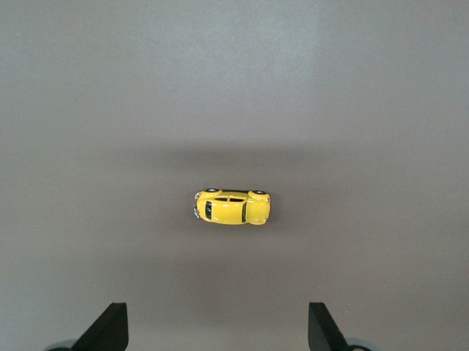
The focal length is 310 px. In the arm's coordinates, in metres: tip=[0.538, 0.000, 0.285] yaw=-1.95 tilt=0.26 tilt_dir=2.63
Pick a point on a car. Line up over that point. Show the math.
Car: pixel (229, 207)
Going straight down, the gripper lands at: (237, 167)
Offset right in the picture ≈ -0.010 m
Offset up in the picture ≈ -0.046 m
Picture right, in the arm's axes = (cos(yaw), sin(yaw)) = (cos(-1.95), sin(-1.95)) = (-0.370, -0.929)
Picture up, in the arm's axes = (-sin(yaw), cos(yaw)) = (0.929, -0.370)
Move = offset right × picture right + offset up × picture up = -0.010 × (-0.370, -0.929) + (-0.046) × (0.929, -0.370) = (-0.039, 0.026) m
Goal = tip + move = (0.538, 0.000) + (-0.039, 0.026) = (0.499, 0.026) m
Length of the move = √((-0.039)² + 0.026²) = 0.047 m
Lined up before the move (within 0.02 m)? 0.047 ≥ 0.02, so no
